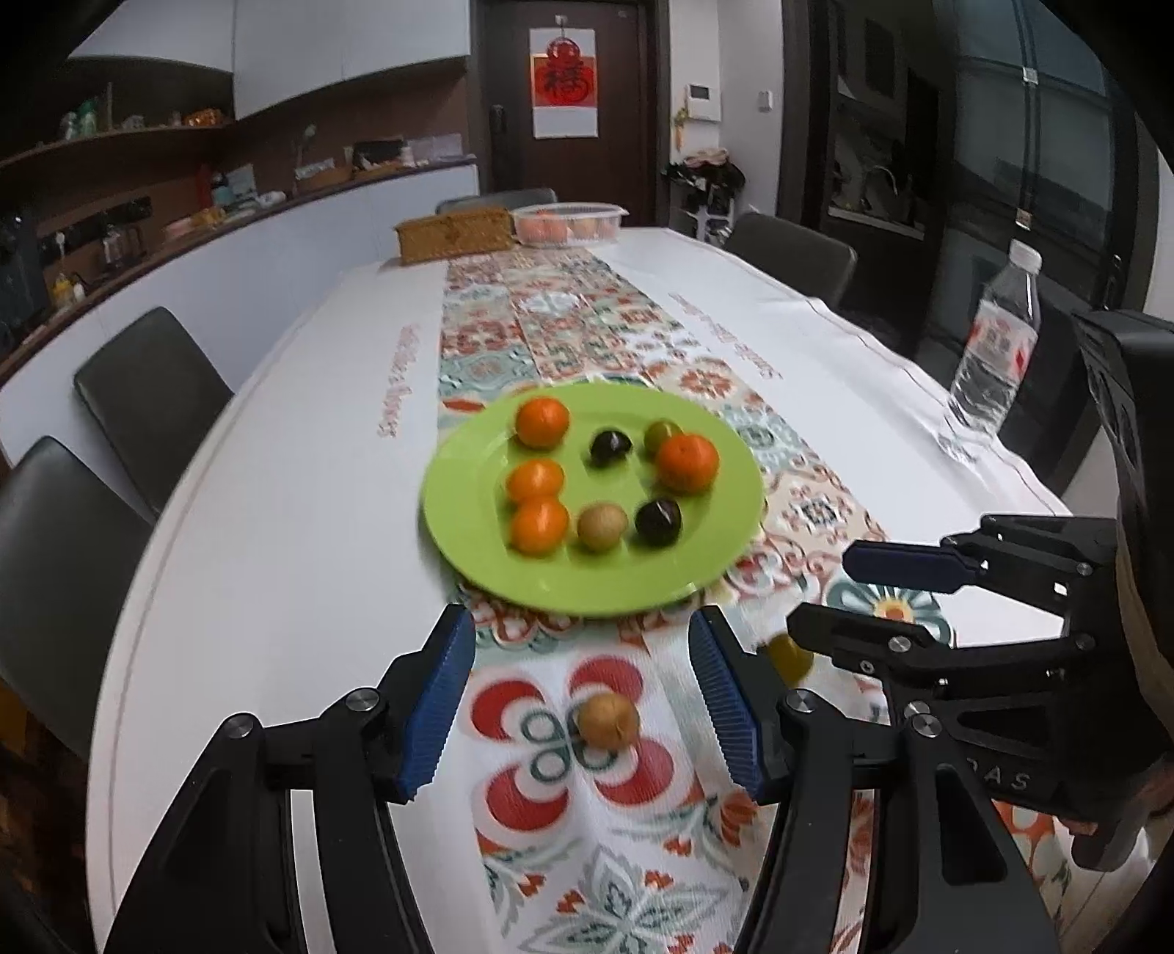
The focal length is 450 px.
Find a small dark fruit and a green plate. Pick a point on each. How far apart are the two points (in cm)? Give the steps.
Small dark fruit: pixel (658, 521), depth ≈ 24.8 cm
Green plate: pixel (467, 508), depth ≈ 27.2 cm
Difference in the image plane ≈ 11.3 cm
Depth difference = 27.2 - 24.8 = 2.4 cm
Total distance = sqrt(difference in the image plane^2 + depth difference^2) = sqrt(11.3^2 + 2.4^2) = 11.6 cm
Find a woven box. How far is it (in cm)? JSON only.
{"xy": [478, 230], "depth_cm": 84.2}
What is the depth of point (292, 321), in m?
1.507
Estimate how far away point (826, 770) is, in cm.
5.7
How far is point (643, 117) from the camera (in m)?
1.736
